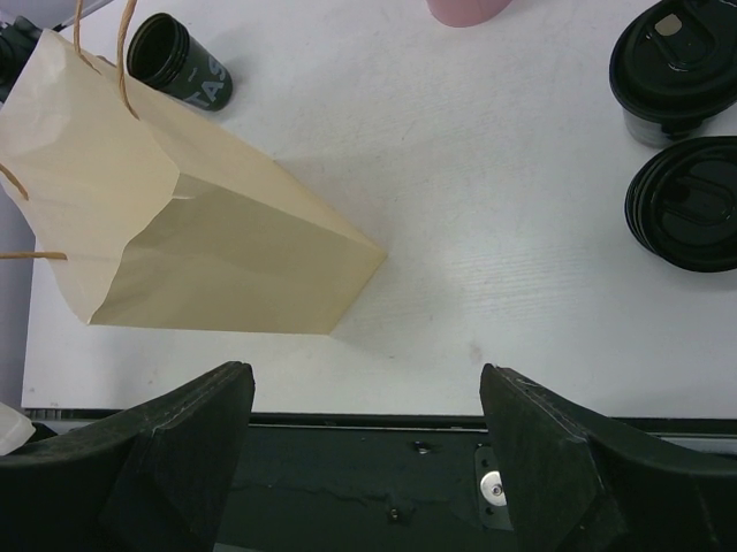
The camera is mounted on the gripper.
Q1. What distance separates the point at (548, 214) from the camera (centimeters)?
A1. About 40.2 centimeters.

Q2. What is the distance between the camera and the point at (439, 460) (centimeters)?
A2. Maybe 42.5 centimeters.

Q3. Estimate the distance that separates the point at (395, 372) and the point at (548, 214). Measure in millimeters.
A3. Looks like 208 millimeters.

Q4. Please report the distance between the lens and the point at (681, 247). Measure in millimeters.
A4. Looks like 327 millimeters.

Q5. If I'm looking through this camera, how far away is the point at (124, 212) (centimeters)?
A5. The depth is 26.2 centimeters.

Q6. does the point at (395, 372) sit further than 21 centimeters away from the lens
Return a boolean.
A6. true

